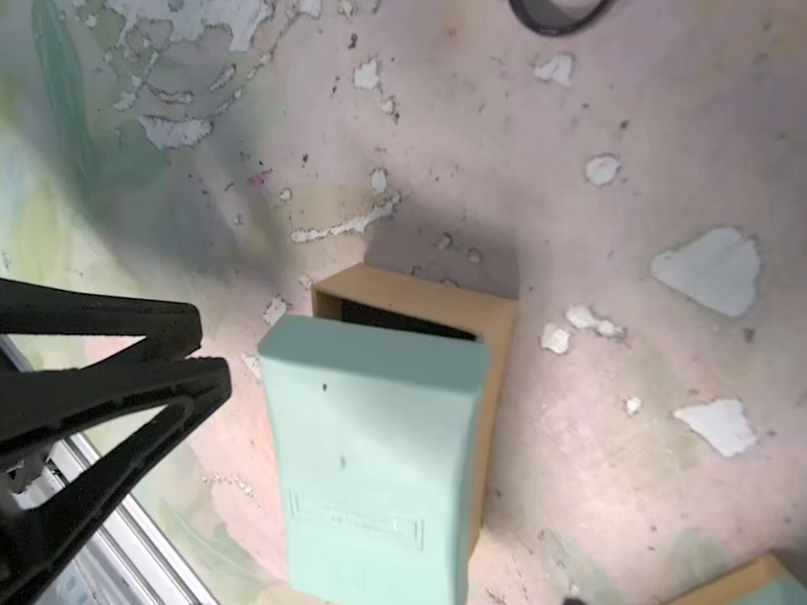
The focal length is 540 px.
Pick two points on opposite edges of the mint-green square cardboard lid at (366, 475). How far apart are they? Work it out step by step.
Real span ≈ 4.7 cm
Endpoints: (278, 467), (472, 486)
Apparent span = √((472 − 278)² + (486 − 467)²) = 195 px
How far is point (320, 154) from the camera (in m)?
0.159
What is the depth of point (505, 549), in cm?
17.0
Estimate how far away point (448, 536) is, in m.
0.128
